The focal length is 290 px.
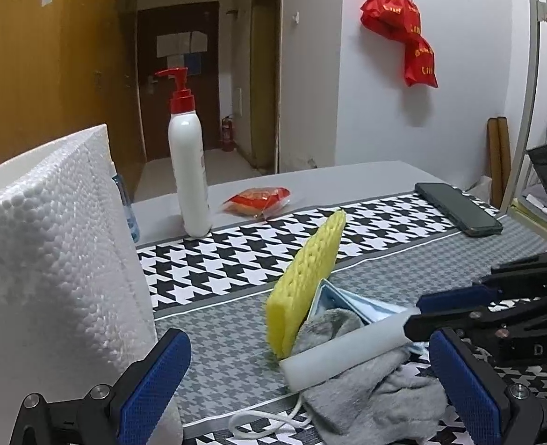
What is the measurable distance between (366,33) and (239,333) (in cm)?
143.9

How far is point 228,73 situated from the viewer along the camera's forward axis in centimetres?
339.3

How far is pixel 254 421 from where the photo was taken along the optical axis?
0.485 feet

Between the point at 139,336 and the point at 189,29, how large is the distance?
391.0 cm

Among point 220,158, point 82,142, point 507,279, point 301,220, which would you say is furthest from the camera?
point 220,158

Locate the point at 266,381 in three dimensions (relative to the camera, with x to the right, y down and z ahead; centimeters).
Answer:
(-0.7, 10.7, 17.5)

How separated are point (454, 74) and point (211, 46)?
293.4 centimetres

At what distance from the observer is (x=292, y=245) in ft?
1.054

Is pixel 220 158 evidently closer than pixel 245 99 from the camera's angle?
No

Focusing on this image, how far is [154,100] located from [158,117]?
0.238 meters

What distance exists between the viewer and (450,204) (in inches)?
14.92

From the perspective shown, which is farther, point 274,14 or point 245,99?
point 245,99

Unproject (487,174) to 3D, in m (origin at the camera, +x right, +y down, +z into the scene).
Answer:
(1.754, -0.443, 1.894)

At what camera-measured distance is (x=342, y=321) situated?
0.180 metres

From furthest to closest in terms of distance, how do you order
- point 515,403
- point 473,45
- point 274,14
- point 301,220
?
point 274,14
point 473,45
point 301,220
point 515,403

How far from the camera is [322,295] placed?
0.199 m

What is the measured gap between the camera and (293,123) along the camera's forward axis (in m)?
1.827

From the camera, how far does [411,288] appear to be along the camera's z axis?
9.68 inches

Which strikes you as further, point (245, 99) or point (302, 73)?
point (245, 99)

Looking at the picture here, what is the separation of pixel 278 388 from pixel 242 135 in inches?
128.64

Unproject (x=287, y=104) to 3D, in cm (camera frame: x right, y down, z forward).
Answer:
(8.0, -80.4, 184.9)

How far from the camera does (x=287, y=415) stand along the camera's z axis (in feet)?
0.494

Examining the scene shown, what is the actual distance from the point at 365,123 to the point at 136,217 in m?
1.274
